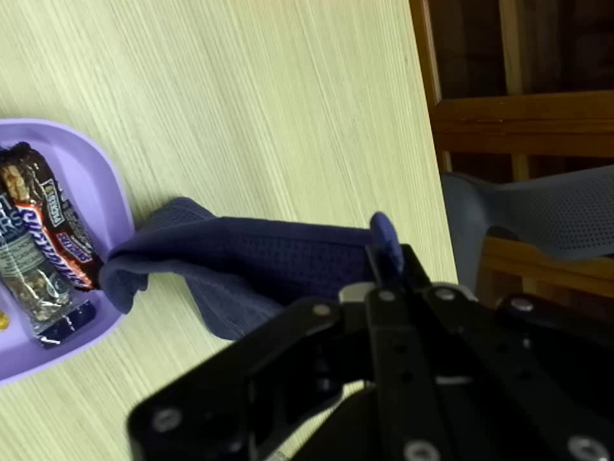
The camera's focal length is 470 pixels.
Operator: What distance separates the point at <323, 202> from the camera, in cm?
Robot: Approximately 57.0 centimeters
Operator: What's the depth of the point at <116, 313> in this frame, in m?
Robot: Approximately 0.390 meters
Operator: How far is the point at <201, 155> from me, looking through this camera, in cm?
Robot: Approximately 44.9 centimeters
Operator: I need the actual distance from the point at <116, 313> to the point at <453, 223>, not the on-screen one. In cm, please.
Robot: Approximately 104.7 centimeters
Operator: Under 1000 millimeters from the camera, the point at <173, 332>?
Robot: Yes
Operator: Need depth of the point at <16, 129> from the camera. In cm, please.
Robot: Approximately 33.1 centimeters
